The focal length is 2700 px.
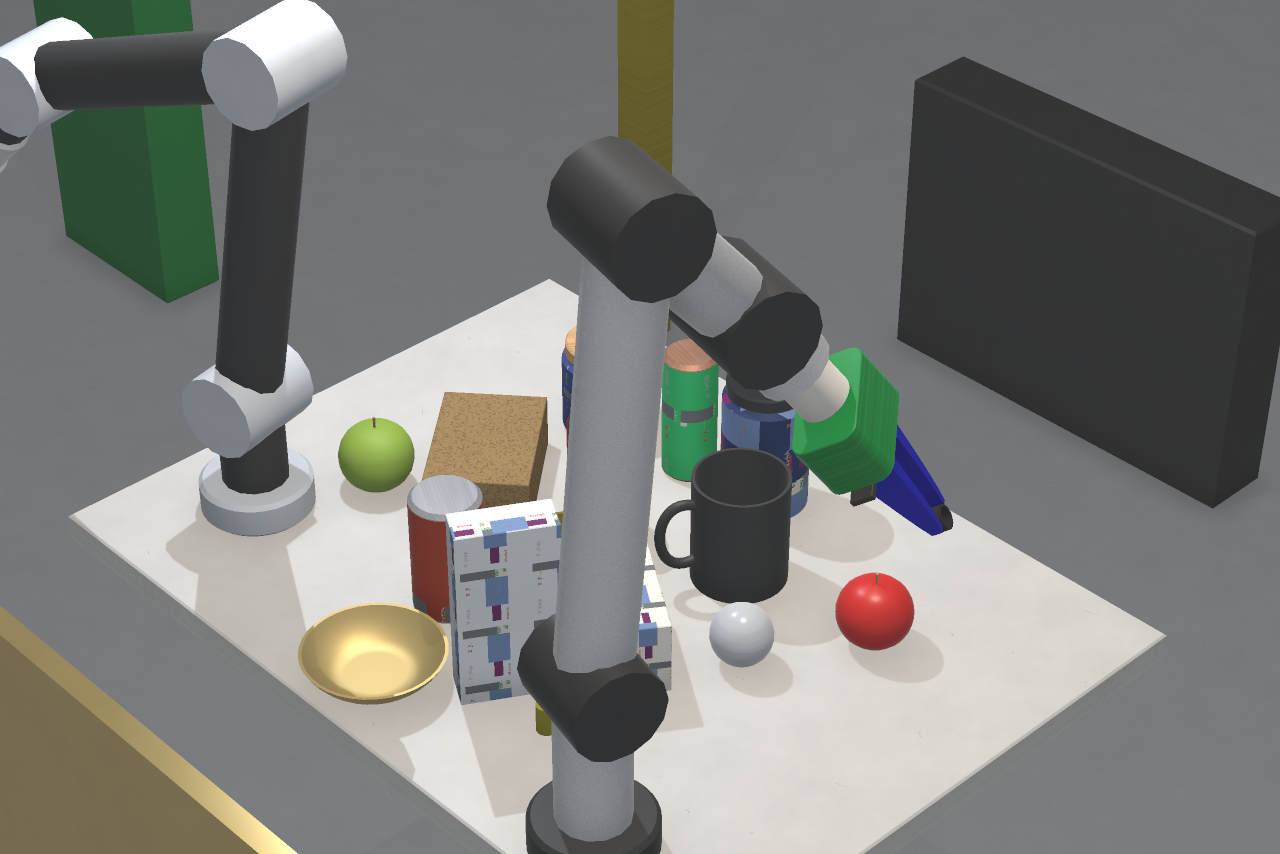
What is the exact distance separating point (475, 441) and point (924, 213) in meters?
1.35

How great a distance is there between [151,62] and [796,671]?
30.08 inches

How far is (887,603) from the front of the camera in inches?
91.81

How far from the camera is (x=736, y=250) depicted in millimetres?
1957

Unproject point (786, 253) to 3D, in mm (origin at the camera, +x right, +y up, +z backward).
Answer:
(222, 263, -4078)

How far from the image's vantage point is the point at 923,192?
3.71 metres

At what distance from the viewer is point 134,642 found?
332.9 cm

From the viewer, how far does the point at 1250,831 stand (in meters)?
3.06

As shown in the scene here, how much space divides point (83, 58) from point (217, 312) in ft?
5.16

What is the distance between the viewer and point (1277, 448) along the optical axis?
3.67 m

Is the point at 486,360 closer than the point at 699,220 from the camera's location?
No

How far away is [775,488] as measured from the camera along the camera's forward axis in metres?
2.44

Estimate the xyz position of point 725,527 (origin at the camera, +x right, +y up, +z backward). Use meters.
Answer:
(0.075, -0.089, -2.375)

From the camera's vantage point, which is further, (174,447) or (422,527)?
(174,447)

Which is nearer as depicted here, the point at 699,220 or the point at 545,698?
the point at 699,220

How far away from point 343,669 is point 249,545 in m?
0.21

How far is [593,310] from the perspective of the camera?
6.118 feet
